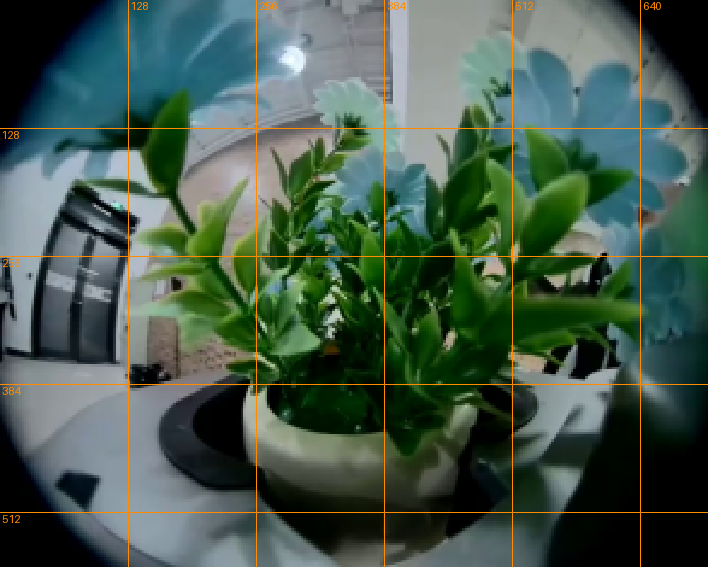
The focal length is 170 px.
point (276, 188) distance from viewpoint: 212 cm
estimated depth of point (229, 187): 232 cm
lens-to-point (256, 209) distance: 206 cm
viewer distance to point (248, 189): 221 cm
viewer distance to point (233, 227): 203 cm
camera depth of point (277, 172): 222 cm
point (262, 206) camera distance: 206 cm
